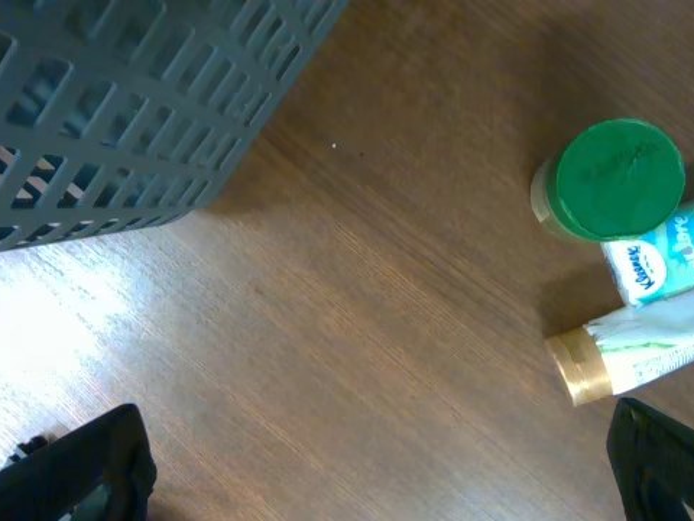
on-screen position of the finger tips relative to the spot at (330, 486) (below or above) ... above
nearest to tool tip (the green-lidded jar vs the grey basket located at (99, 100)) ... the grey basket
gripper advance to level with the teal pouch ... 7.8in
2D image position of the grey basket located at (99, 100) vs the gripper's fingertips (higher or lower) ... higher
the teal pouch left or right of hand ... right
